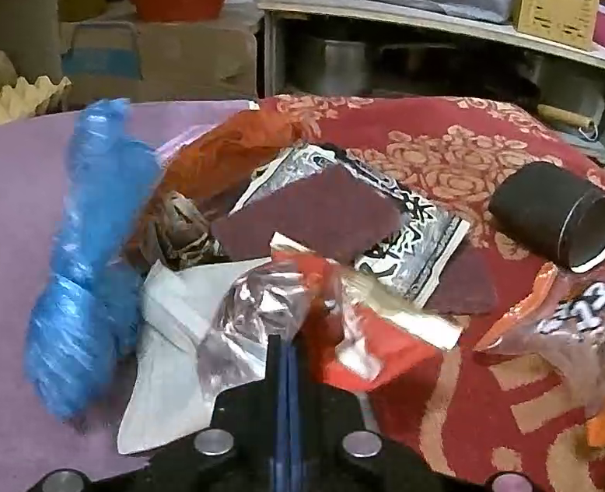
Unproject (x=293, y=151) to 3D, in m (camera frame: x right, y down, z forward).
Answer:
(-0.005, -0.058, 0.292)

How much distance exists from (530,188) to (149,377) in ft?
0.855

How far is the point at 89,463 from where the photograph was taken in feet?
0.541

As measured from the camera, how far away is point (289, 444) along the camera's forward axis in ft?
0.278

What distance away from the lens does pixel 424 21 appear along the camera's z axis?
727 millimetres

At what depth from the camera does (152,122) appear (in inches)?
16.30

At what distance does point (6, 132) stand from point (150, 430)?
37.0 cm

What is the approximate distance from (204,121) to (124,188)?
25.2cm

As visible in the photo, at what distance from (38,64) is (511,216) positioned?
2.531ft

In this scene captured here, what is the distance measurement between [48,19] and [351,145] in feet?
1.947

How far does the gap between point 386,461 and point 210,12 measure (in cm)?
83.9

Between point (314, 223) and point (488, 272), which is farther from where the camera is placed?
point (488, 272)

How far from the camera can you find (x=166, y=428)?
171 mm

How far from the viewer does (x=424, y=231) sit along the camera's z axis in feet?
0.820

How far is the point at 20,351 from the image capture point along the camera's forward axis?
20.6 centimetres

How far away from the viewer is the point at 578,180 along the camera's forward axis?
0.285 meters

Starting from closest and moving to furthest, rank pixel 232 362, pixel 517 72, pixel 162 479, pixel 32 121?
pixel 162 479 < pixel 232 362 < pixel 32 121 < pixel 517 72

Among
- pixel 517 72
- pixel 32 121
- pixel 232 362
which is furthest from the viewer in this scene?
pixel 517 72

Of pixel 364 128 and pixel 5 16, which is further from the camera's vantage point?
pixel 5 16

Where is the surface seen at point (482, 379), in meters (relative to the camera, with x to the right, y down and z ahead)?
(0.087, 0.064, 0.214)

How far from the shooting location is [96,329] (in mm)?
170

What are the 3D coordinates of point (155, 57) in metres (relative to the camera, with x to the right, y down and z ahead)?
(-0.234, -0.302, 0.704)

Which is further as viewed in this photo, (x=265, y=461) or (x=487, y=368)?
(x=487, y=368)
